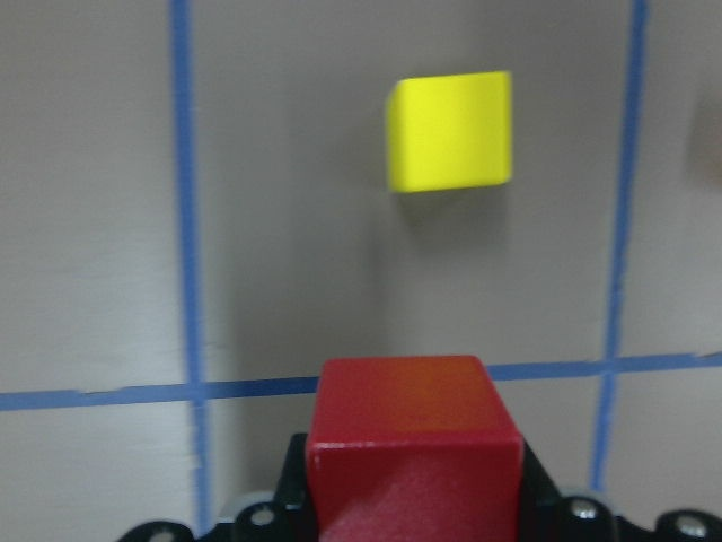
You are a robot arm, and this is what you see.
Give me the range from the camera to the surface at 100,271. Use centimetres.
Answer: 28.5 centimetres
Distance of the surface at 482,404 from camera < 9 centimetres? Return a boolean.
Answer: false
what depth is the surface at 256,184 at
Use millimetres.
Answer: 285 millimetres
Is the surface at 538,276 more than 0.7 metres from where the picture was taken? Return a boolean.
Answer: false
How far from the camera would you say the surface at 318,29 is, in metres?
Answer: 0.276 metres
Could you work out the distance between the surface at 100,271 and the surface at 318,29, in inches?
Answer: 6.9 inches
